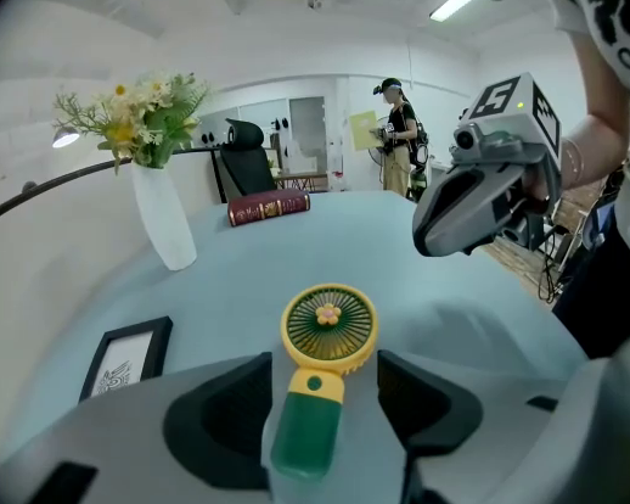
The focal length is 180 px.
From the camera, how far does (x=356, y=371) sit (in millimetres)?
132

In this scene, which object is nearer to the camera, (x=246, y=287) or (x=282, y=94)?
(x=246, y=287)

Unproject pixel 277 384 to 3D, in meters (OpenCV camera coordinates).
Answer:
(-0.032, 0.107, 0.128)

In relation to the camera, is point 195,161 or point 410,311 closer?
point 410,311

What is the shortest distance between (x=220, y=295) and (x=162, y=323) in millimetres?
82

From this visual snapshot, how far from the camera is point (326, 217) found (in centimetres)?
46.2

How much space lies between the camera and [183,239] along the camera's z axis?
0.292 metres

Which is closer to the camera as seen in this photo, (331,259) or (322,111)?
(331,259)

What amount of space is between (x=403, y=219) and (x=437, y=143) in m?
3.547

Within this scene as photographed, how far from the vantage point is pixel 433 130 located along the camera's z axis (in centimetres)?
257.4

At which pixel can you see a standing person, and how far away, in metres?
[394,134], 1.353 metres

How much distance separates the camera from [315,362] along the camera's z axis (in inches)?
4.44

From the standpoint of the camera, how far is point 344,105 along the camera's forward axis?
264.9 cm

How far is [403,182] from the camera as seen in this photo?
1.603 meters

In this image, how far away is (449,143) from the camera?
264.4 centimetres

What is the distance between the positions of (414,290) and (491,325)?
4.01 inches

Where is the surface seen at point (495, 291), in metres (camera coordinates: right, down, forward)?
(0.247, 0.051, 0.183)

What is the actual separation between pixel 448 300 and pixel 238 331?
24.5 centimetres

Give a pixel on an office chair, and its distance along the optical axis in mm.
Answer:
[246,167], 945 mm
